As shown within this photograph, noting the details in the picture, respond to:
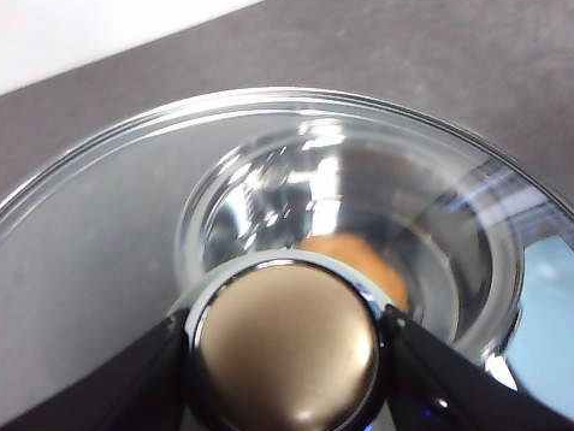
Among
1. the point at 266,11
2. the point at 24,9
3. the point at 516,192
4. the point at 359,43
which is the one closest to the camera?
the point at 516,192

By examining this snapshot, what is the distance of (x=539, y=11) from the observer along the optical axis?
754mm

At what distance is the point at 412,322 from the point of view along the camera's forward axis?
118 millimetres

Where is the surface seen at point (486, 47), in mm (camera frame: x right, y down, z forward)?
(259, -218, 713)

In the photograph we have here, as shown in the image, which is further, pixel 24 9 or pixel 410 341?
pixel 24 9

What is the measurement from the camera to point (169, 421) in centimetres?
10.7

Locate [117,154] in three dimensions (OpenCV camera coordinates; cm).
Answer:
(-5.7, -2.1, 18.5)

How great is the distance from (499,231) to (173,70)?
2.027 feet

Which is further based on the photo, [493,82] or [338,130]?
[493,82]

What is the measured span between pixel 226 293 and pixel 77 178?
3.61 inches

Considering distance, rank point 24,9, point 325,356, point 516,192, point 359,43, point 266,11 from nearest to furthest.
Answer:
point 325,356, point 516,192, point 24,9, point 359,43, point 266,11

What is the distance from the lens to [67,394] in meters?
0.089

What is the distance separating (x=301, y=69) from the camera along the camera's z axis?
0.706 m

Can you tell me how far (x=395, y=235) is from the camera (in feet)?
0.630

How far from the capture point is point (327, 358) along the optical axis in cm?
10.6

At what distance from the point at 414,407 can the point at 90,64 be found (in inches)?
29.51

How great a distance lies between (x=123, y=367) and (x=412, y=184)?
122 millimetres

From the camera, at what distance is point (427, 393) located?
9.5 cm

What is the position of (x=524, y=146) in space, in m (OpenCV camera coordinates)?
(0.262, -0.077, 0.606)

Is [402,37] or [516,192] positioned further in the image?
[402,37]

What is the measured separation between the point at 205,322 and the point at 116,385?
0.024 meters

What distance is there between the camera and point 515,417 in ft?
0.266
